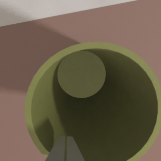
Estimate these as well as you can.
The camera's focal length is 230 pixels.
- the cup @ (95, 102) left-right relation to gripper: Right.
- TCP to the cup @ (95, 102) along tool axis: 2.3in.
